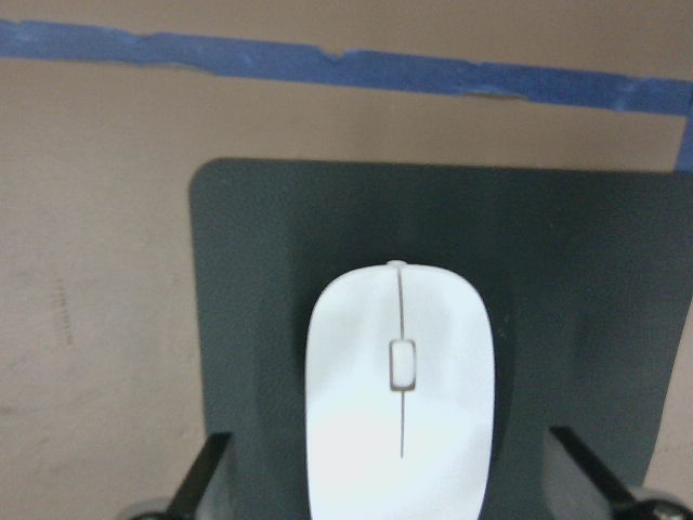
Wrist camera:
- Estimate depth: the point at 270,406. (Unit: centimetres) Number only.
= 19.5
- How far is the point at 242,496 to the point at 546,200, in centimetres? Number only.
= 16.4
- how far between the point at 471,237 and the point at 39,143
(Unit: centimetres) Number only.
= 14.9
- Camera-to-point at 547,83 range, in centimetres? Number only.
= 16.8
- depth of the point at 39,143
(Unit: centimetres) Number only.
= 16.3
